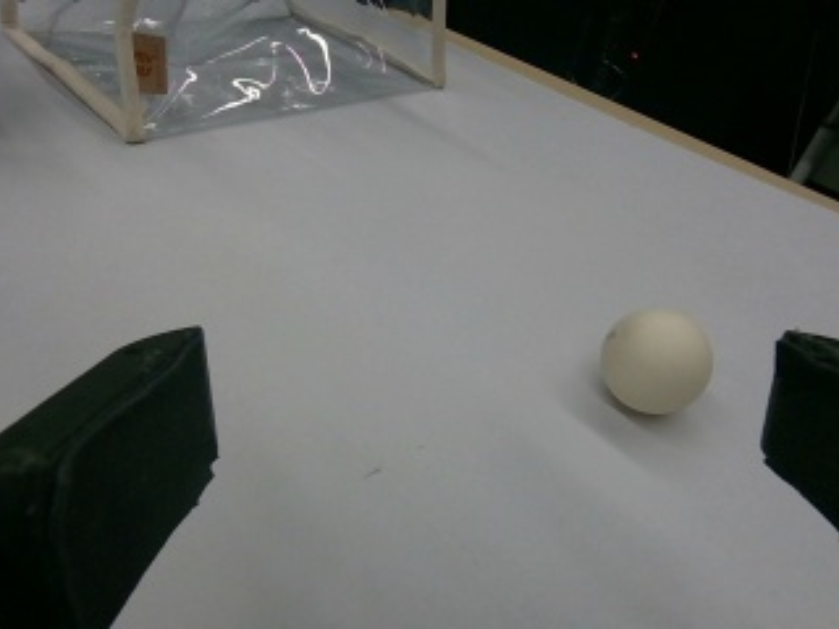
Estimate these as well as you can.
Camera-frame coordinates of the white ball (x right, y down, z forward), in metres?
[0.077, 0.016, 0.199]
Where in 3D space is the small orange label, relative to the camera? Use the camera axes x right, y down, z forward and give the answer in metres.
[-0.163, -0.150, 0.316]
